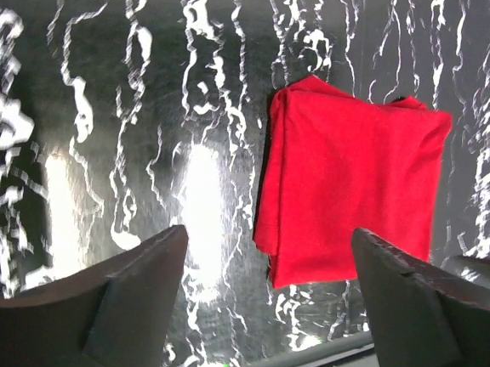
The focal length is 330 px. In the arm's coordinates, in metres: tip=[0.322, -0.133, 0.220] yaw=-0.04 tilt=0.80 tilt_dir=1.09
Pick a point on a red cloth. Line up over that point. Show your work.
Red cloth: pixel (354, 164)
Going straight down, the gripper lands at: (186, 179)
Offset right in the image ~ 0.183 m
Offset up in the image ~ 0.014 m
Image right, in the arm's axes = (cos(yaw), sin(yaw)) = (cos(-0.04), sin(-0.04)) = (0.999, -0.040)
Image up, in the arm's axes = (-sin(yaw), cos(yaw)) = (0.040, 0.999)
Move = offset right * image right + offset up * image up = 0.183 * (0.999, -0.040) + 0.014 * (0.040, 0.999) = (0.183, 0.007) m
New position = tip + move = (0.322, -0.133) + (0.183, 0.007) = (0.505, -0.126) m
Length of the move = sqrt(0.183**2 + 0.007**2) = 0.183 m
Lined up already (within 0.02 m)? 0.183 >= 0.02, so no
